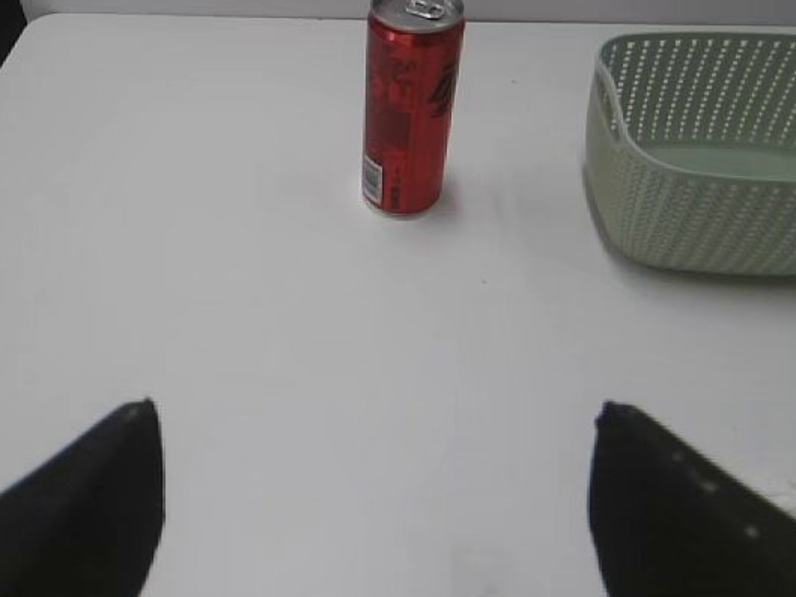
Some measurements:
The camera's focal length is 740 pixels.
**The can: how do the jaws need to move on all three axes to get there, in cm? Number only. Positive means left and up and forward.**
(-3, 1, 35)

